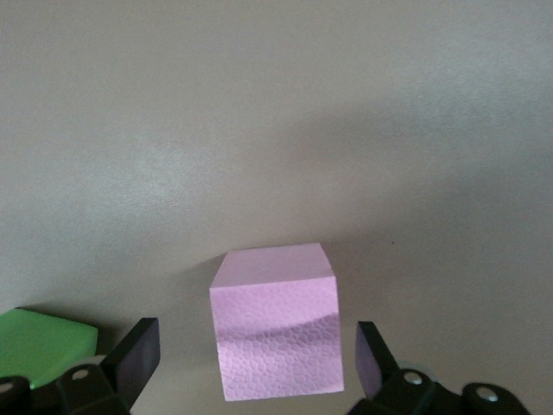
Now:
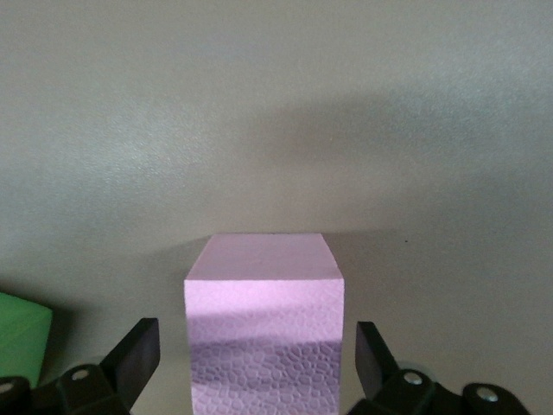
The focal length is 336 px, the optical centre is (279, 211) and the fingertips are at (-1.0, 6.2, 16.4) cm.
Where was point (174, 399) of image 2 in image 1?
[208, 395]
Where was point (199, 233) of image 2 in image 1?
[216, 252]
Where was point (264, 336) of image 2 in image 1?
[276, 328]
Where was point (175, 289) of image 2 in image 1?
[200, 301]
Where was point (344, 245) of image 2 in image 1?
[340, 251]
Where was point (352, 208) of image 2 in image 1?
[345, 218]
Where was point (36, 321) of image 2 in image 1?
[83, 338]
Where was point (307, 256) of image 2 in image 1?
[306, 261]
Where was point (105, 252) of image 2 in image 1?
[139, 274]
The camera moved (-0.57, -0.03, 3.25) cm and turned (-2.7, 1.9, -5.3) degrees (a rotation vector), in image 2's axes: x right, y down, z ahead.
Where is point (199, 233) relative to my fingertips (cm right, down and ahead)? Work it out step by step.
Same point in image 1: (216, 252)
Lens distortion: small
Without the rotation = (216, 252) rotated by (2.7, -1.9, 5.3) degrees = (202, 230)
Shift in x = 202 - 199 = 3 px, too small to triangulate
Depth by eye ≈ 18.3 cm
Right of the camera = (x - centre x) × depth / focal length = (199 - 279) × 18.3 / 336 = -4.4 cm
Down from the camera = (y - centre y) × depth / focal length = (233 - 211) × 18.3 / 336 = 1.2 cm
Offset = (right, down, depth) - fingertips = (-4.4, 1.2, 18.3) - (-1.0, 6.2, 16.4) = (-3.4, -5.0, 1.9) cm
Is that point where the fingertips would close? no
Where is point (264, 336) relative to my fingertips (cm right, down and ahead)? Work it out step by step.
Same point in image 1: (276, 328)
Lens distortion: small
Without the rotation = (276, 328) rotated by (2.7, -1.9, 5.3) degrees = (255, 309)
Shift in y = 309 - 336 = -27 px
Pixels from centre = 309 - 211 = 98 px
Depth = (focal length × move down - pixels from centre × move ahead) / shift = (336 × (-0.03) - 98 × 3.25) / (-27) = (-10.08 - 318.5) / (-27) = -328.58 / (-27) = 12.2 cm
Right of the camera = (x - centre x) × depth / focal length = (264 - 279) × 12.2 / 336 = -0.5 cm
Down from the camera = (y - centre y) × depth / focal length = (336 - 211) × 12.2 / 336 = 4.5 cm
Offset = (right, down, depth) - fingertips = (-0.5, 4.5, 12.2) - (-1.0, 6.2, 16.4) = (0.5, -1.7, -4.2) cm
Is that point where the fingertips would close? no
